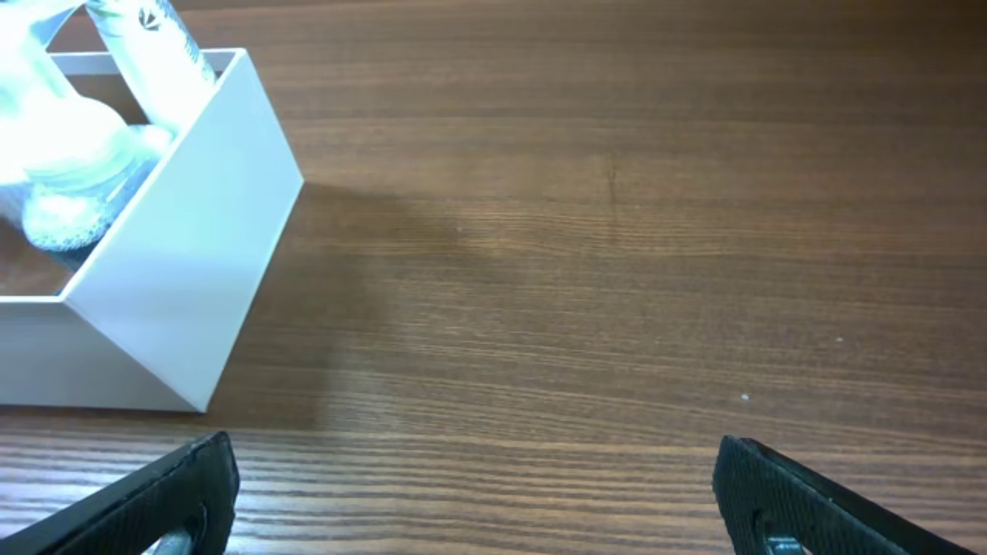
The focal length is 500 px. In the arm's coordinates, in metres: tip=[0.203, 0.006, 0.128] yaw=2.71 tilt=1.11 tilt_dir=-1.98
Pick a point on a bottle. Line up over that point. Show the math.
Bottle: at (165, 70)
Spot straight below the gripper: below the picture
Offset right in the picture ≈ -0.160 m
Offset up in the picture ≈ 0.196 m
Picture right, in the arm's axes = (cos(yaw), sin(yaw)) = (cos(2.71), sin(2.71)) = (-0.908, 0.418)
Picture up, in the arm's axes = (-sin(yaw), cos(yaw)) = (-0.418, -0.908)
Move = offset right × picture right + offset up × picture up = -0.160 × (-0.908, 0.418) + 0.196 × (-0.418, -0.908) = (0.063, -0.245) m
Target = tip + move = (0.203, 0.006) + (0.063, -0.245) = (0.266, -0.239) m
Distance to move = √(0.063² + (-0.245)²) = 0.253 m
Already lined up (within 0.02 m)? 0.253 ≥ 0.02, so no
